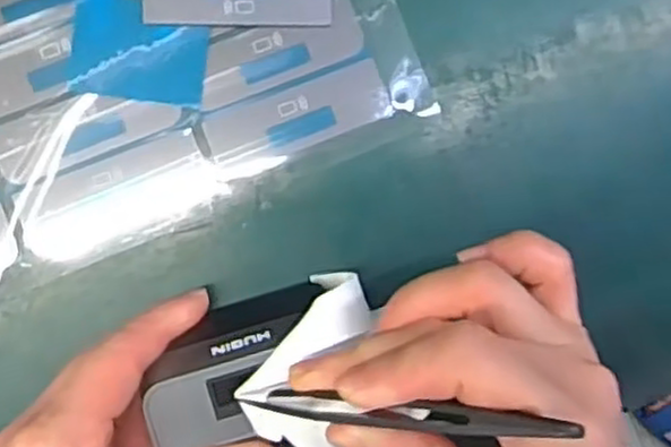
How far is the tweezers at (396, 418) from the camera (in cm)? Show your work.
Edges: (239, 393), (584, 434)
Actual span parallel to the image plane ~ 9.9 cm
Span in the image = sqrt((584 - 239)**2 + (434 - 393)**2) = 347 px
Focal length ~ 790 px
Distance from the camera = focal length * actual span / span in the image = 790 * 9.9 / 347 = 22.5 cm
